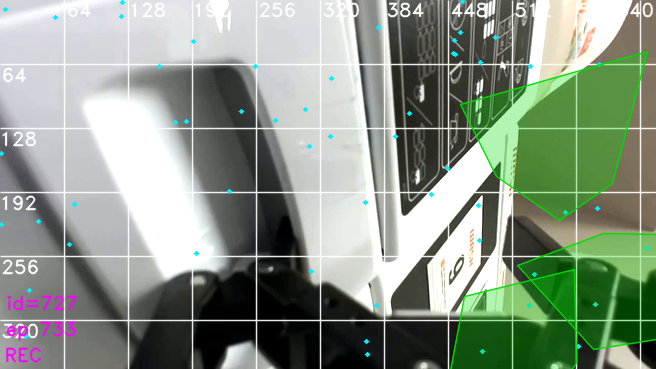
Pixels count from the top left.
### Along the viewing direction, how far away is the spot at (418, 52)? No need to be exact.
170mm

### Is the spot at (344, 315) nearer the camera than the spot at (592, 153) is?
yes

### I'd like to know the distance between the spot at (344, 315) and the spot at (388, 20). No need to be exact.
114mm

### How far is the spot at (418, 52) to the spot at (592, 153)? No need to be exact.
1393mm

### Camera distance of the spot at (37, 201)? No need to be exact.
94mm

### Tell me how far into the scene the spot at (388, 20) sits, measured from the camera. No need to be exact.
147mm

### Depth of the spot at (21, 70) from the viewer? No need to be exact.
83mm

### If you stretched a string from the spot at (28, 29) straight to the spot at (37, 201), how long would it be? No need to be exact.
40mm

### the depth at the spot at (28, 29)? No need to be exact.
81mm

